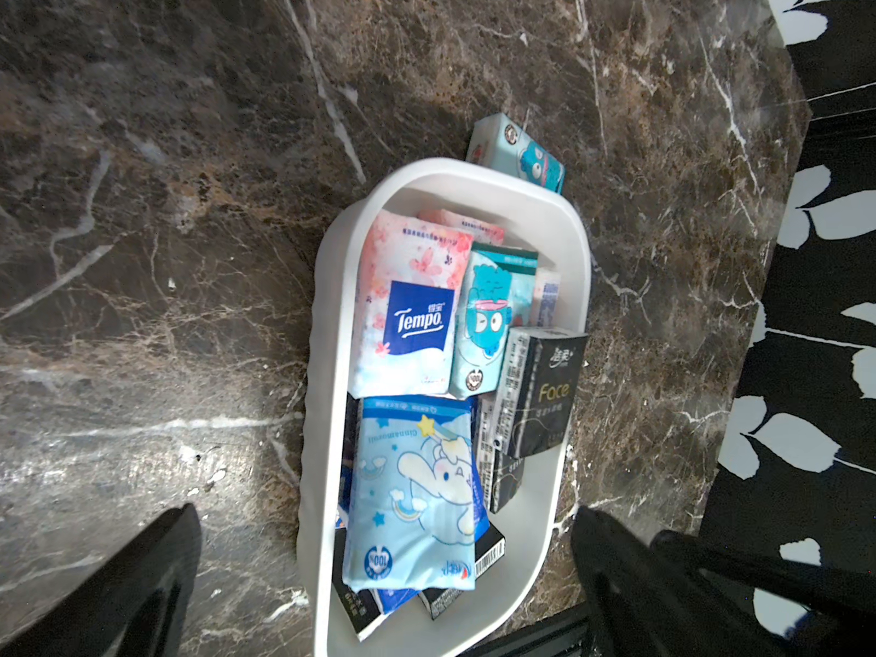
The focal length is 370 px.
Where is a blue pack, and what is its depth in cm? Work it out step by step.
Pixel: (412, 521)
Edges: (352, 489), (473, 501)
Apparent size = sqrt((473 - 352)^2 + (501 - 489)^2) = 122 px
Actual size: about 5.9 cm
Distance from the camera = focal length * actual size / apparent size = 370 * 5.9 / 122 = 17.9 cm
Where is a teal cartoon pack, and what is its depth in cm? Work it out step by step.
Pixel: (500, 275)
Edges: (480, 393), (503, 247)
Apparent size = sqrt((503 - 480)^2 + (393 - 247)^2) = 148 px
Actual size: about 7.0 cm
Distance from the camera = focal length * actual size / apparent size = 370 * 7.0 / 148 = 17.5 cm
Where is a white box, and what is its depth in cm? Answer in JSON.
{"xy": [456, 185], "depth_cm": 17.2}
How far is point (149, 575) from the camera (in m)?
0.077
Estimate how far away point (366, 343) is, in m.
0.151
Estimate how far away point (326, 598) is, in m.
0.150
